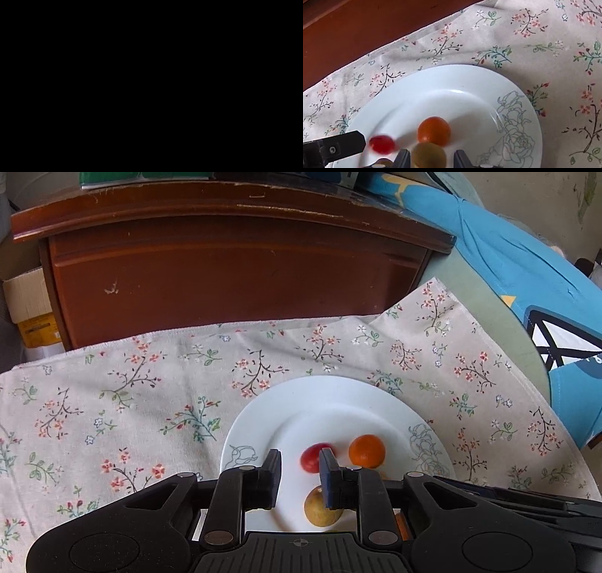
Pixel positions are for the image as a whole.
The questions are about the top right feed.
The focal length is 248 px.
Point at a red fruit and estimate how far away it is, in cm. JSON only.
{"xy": [382, 143], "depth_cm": 23.9}
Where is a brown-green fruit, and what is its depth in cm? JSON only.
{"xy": [429, 159], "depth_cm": 18.5}
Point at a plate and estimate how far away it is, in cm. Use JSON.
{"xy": [465, 86], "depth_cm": 24.9}
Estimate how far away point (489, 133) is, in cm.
21.0
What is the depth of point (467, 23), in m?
0.324
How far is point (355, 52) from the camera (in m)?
0.365
